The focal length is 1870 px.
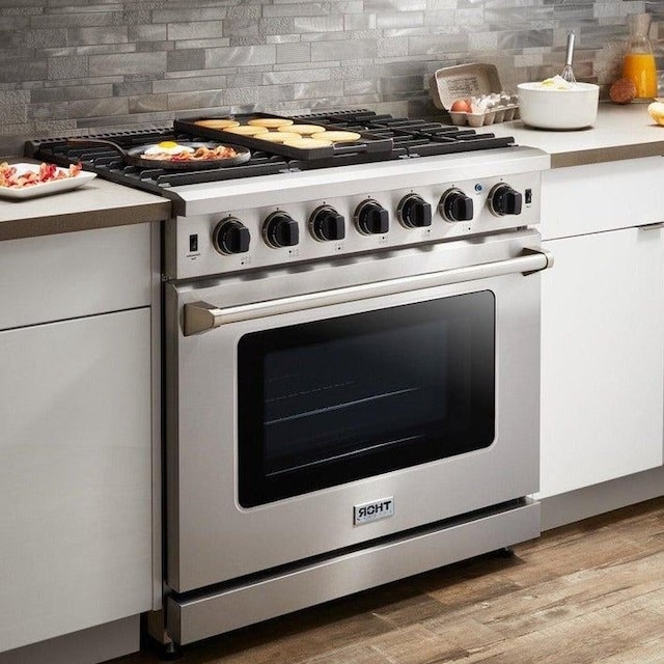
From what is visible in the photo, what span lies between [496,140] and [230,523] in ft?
3.64

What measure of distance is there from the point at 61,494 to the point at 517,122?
197 cm

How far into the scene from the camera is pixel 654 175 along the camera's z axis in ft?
15.1

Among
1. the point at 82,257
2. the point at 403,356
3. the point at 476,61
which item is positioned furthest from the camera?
the point at 476,61

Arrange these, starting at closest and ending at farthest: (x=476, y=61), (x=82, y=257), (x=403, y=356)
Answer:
(x=82, y=257), (x=403, y=356), (x=476, y=61)

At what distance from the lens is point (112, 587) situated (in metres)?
3.73

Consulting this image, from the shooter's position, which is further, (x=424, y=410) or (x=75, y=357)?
(x=424, y=410)

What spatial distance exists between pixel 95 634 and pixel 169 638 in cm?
16

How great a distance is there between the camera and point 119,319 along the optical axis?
3.56 meters

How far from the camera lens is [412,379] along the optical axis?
163 inches

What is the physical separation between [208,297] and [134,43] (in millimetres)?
1031

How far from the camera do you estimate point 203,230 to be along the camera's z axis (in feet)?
11.7

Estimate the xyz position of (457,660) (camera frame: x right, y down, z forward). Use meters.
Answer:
(0.26, 0.69, 3.91)

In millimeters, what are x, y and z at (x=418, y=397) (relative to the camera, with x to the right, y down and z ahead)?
(193, 147, 4167)

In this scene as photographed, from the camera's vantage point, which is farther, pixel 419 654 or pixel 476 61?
pixel 476 61

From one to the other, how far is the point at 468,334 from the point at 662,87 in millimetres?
1926

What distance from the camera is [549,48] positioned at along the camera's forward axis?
539 cm

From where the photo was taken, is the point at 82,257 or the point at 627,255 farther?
the point at 627,255

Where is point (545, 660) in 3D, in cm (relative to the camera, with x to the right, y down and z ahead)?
(45, 69, 393)

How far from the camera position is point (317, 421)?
3973 millimetres

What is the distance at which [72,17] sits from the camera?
426cm

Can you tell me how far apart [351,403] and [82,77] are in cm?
101

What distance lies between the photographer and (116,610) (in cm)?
376
